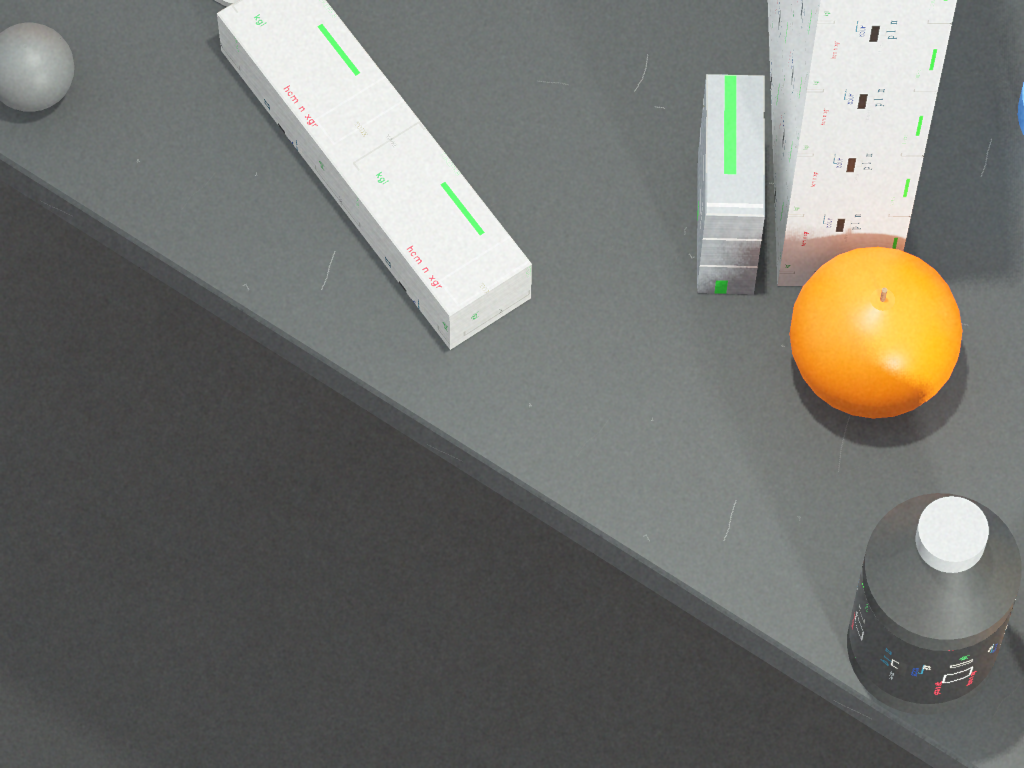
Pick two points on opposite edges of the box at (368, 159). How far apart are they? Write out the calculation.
Physical size ≈ 5.7 cm
Opposite edges: (328, 190), (419, 120)
Apparent size = √((419 - 328)² + (190 - 120)²) = 115 px
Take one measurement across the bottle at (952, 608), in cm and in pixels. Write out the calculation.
Physical size ≈ 6.7 cm
Opposite edges: (858, 585), (1007, 622)
Apparent size = √((1007 - 858)² + (622 - 585)²) = 154 px
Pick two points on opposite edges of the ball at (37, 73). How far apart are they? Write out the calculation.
Physical size ≈ 4.1 cm
Opposite edges: (37, 23), (37, 110)
Apparent size = 110 - 23 = 87 px
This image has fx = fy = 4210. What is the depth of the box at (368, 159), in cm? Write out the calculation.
Depth = focal length × physical size / apparent size = 4210 × 5.7 / 115 = 208.7 cm
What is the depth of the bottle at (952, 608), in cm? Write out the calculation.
Depth = focal length × physical size / apparent size = 4210 × 6.7 / 154 = 183.2 cm
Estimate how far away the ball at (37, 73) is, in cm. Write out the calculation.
Depth = focal length × physical size / apparent size = 4210 × 4.1 / 87 = 198.4 cm
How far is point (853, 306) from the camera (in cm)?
192.0
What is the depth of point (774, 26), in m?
2.017
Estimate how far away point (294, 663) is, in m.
2.599
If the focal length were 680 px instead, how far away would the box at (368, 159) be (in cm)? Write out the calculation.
Depth = focal length × physical size / apparent size = 680 × 5.7 / 115 = 33.7 cm
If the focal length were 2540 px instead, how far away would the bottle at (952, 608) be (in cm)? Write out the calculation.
Depth = focal length × physical size / apparent size = 2540 × 6.7 / 154 = 110.5 cm
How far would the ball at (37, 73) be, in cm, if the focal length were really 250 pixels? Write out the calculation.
Depth = focal length × physical size / apparent size = 250 × 4.1 / 87 = 11.8 cm
